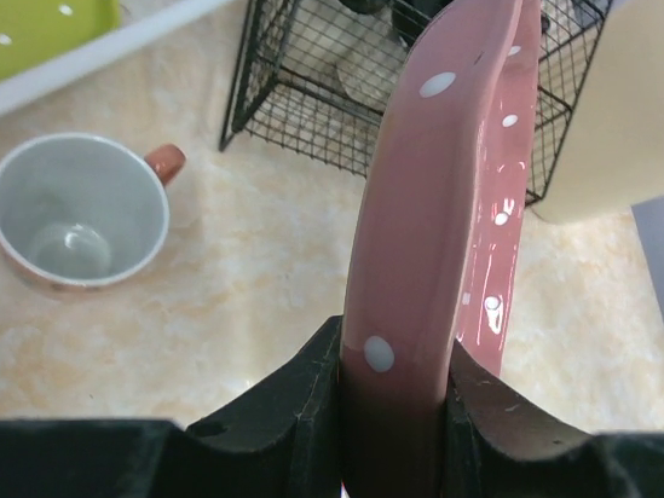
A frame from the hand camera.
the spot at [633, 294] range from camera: 67.1 cm
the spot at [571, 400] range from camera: 55.5 cm
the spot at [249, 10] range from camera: 48.7 cm
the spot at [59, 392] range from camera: 33.7 cm
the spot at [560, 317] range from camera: 58.5 cm
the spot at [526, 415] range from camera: 7.7 cm
